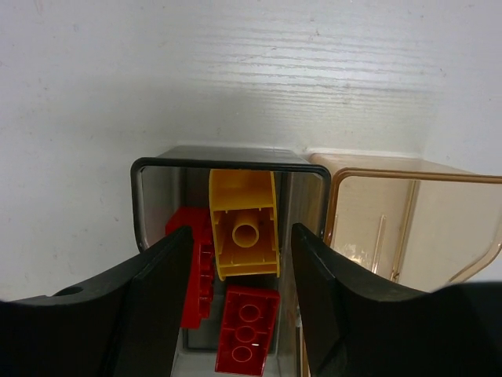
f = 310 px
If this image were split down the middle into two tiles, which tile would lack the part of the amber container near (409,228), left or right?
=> left
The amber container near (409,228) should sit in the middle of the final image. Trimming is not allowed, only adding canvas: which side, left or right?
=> right
